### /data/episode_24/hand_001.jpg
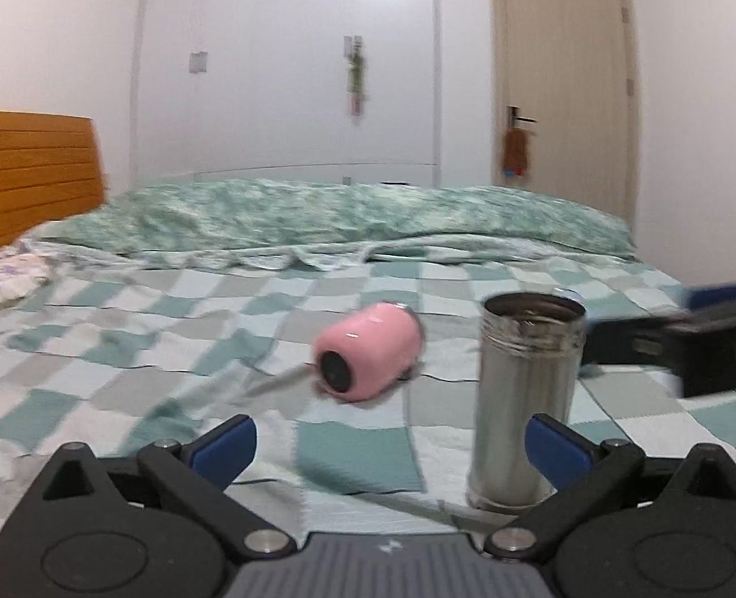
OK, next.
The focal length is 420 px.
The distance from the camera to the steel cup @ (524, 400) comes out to 0.228 meters.
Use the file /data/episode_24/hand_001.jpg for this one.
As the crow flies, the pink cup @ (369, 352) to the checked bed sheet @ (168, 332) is 0.357 meters.
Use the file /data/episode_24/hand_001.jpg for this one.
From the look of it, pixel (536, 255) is 0.946 meters from the camera.
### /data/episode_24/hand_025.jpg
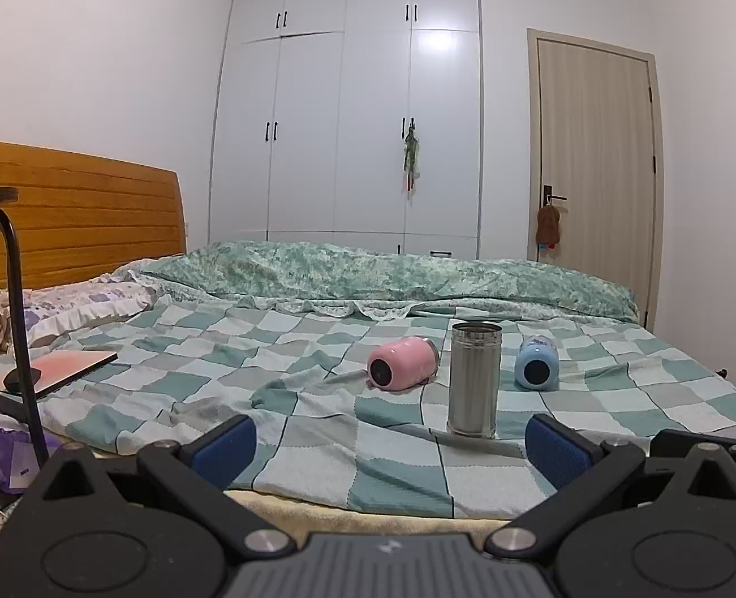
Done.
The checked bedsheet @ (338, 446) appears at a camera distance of 0.454 meters.
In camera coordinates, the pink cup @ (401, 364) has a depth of 0.656 meters.
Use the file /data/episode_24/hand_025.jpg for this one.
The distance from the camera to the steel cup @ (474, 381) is 0.491 meters.
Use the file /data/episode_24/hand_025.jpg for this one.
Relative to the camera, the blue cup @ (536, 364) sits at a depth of 0.679 meters.
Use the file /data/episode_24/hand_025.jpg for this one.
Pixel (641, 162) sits 2.143 meters from the camera.
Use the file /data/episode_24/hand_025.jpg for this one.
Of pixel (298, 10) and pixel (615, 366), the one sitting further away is pixel (298, 10).
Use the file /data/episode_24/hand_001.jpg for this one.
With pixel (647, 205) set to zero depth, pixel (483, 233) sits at -1.028 meters.
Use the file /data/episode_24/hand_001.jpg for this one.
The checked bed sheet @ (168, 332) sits 0.583 meters from the camera.
